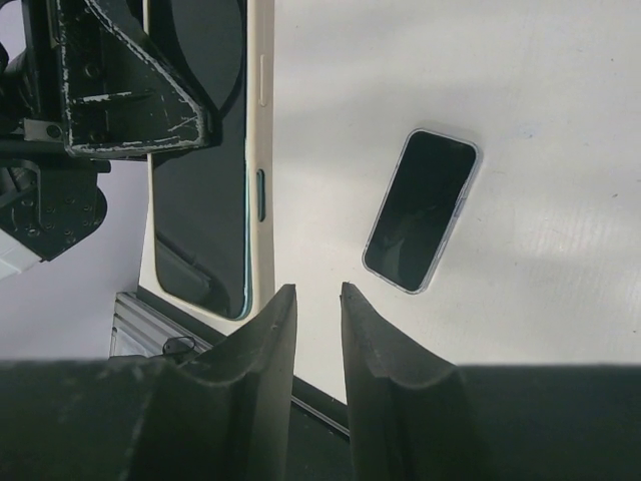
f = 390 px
Checking: how far is the spot at pixel 560,65 from my camera right now? Answer in m.
0.307 m
Can you tell how far the spot at pixel 357,248 is from the camera? Answer in m.
0.423 m
Compare the depth of the spot at pixel 317,24 and the spot at pixel 473,195; which is closer to the camera?
the spot at pixel 473,195
Note to self: check how much farther the spot at pixel 491,344 is from the camera than the spot at pixel 225,283. Answer in m.
0.179 m
For this image, determine the depth of the spot at pixel 233,306. Answer in m.
0.154 m
